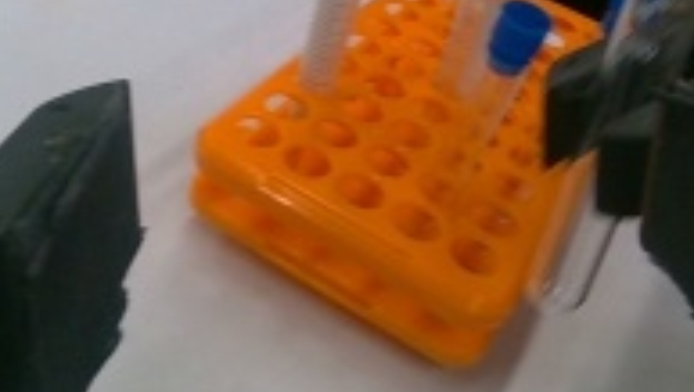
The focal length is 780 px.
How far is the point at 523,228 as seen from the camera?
0.29m

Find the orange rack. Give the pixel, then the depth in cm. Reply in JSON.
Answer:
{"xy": [397, 213], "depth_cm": 27.9}

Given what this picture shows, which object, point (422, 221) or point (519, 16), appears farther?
point (422, 221)

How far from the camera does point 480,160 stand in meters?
0.31

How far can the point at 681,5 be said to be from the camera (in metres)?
0.15

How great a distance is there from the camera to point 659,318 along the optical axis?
0.34m

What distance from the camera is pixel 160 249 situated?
29.8 cm

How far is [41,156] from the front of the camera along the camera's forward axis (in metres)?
0.08

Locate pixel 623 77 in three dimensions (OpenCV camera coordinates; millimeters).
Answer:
(54, -23, 154)

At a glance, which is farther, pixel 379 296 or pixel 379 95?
pixel 379 95

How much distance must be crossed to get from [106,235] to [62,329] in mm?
13

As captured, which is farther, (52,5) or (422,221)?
(52,5)

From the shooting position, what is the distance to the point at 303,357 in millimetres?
281

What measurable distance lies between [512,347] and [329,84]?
12.4 cm

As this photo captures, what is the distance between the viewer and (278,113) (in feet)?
1.02

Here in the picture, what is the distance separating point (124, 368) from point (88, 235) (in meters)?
0.19

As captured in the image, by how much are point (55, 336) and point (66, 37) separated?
338mm

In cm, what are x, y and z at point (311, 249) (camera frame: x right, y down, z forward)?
(-1.3, 1.9, 28.6)
